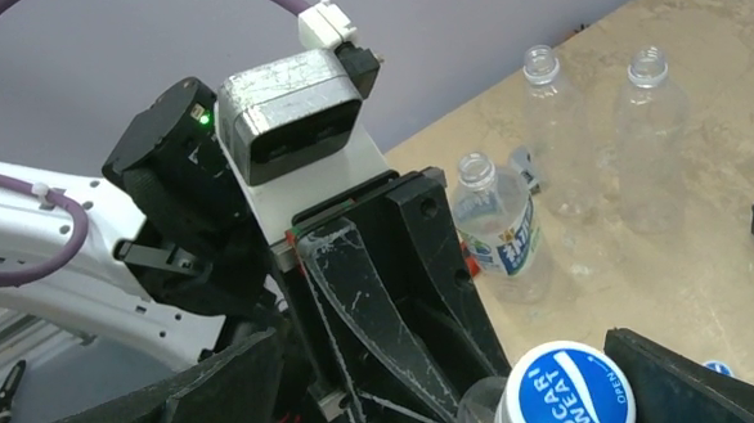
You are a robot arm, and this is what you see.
**Question:** If the image is split into two equal columns numbered 0 and 1 from the left, which holds the labelled bottle at pixel [496, 221], column 1 or column 0?
**Answer:** column 1

**Question:** Suppose someone insists the labelled bottle at pixel [496, 221] is not farther from the camera than the cap at pixel [564, 418]. Are they wrong or right?
**Answer:** wrong

**Question:** Suppose a laser rangefinder on the camera measures both. Which reflection returns later, the cap at pixel [564, 418] or the labelled bottle at pixel [496, 221]?
**Answer:** the labelled bottle

